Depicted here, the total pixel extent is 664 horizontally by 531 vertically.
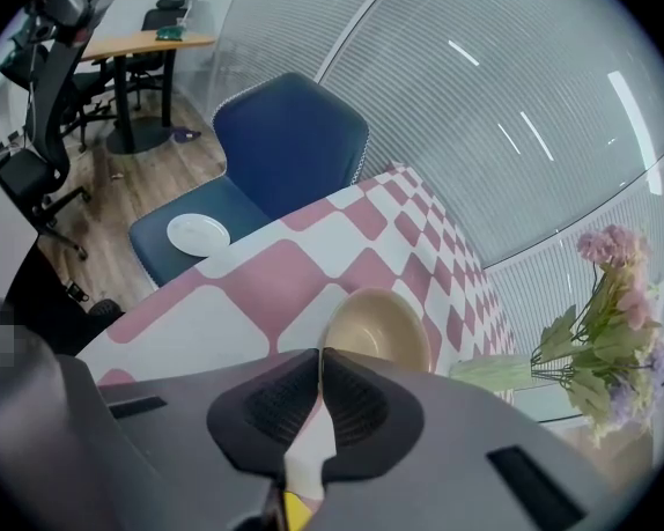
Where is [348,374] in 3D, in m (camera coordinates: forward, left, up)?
(0.085, -0.009, -0.057)

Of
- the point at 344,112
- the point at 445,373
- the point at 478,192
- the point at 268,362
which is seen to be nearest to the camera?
the point at 268,362

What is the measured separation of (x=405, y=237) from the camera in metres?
0.33

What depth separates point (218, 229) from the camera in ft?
1.46

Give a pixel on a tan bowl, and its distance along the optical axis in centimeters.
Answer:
[377,333], 15.9 centimeters

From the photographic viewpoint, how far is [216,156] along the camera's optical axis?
3.468ft

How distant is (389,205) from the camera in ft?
1.16

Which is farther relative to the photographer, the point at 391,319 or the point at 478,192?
the point at 478,192

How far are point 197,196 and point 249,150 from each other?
0.23 m

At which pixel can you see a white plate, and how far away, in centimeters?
(198,234), 41.1 centimeters

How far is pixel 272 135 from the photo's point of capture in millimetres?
394

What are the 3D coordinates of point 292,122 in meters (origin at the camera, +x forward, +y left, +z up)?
(0.366, 0.096, 0.364)

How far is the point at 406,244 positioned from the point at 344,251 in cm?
16.1

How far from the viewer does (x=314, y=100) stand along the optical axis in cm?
33.6

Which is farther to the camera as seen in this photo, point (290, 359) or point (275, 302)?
point (275, 302)

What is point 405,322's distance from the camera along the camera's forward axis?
0.515 ft

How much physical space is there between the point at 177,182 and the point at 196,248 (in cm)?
90.4

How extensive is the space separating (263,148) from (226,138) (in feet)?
0.45

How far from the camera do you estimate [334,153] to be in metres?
0.39
